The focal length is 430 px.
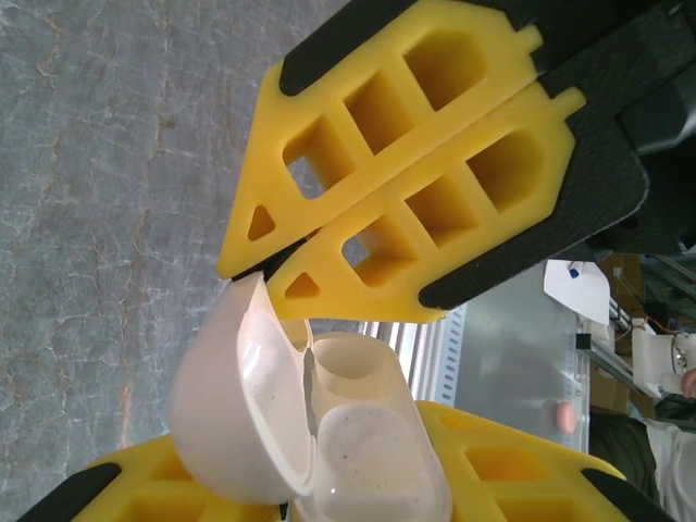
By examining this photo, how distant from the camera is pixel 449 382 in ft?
1.645

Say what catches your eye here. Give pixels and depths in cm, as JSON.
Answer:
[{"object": "charging case", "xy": [359, 446], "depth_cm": 6.4}]

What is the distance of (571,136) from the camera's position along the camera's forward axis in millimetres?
65

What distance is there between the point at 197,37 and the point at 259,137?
307mm

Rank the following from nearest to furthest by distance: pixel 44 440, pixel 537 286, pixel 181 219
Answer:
pixel 44 440 → pixel 181 219 → pixel 537 286

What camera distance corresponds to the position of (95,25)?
27.2cm

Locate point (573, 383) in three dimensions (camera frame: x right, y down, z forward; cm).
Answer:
(41.8, 21.9, 76.8)

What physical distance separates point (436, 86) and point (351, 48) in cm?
1.7

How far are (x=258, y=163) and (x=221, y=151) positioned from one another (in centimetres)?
27.4

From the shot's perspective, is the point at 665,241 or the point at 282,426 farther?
the point at 665,241

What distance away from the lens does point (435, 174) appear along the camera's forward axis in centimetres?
6.9

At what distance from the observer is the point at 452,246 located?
7.2 centimetres

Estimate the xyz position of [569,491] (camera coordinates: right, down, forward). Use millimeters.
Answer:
(30, 31, 57)

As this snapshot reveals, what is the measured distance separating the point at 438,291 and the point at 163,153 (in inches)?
10.76

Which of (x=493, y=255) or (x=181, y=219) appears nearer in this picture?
(x=493, y=255)

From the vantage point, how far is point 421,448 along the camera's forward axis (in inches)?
2.49

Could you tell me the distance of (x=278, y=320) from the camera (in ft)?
0.238

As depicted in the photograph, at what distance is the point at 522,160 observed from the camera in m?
0.071
